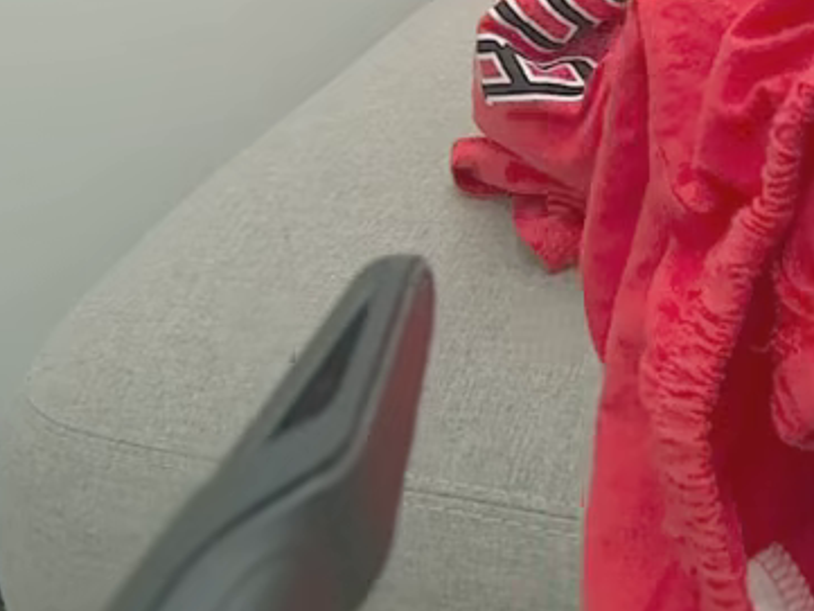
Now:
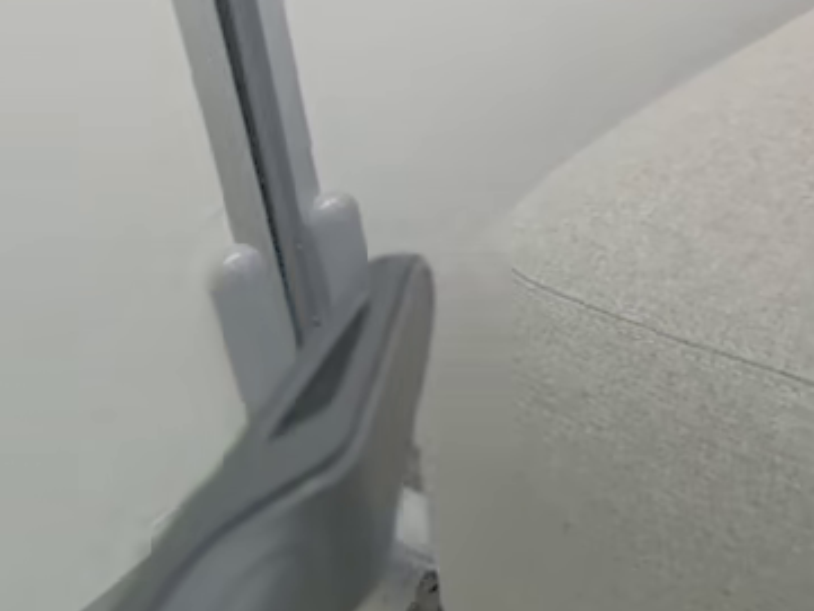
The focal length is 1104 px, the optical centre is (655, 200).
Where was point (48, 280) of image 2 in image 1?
out of view
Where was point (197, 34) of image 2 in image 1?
out of view
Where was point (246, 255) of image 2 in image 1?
out of view
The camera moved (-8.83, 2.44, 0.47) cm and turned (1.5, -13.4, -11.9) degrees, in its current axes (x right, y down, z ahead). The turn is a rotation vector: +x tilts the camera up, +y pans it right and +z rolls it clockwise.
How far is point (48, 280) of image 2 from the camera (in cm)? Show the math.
Same point in image 1: out of view, so can't triangulate
Depth ≈ 57.6 cm
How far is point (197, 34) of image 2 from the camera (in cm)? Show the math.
Same point in image 1: out of view, so can't triangulate
Depth ≈ 62.3 cm
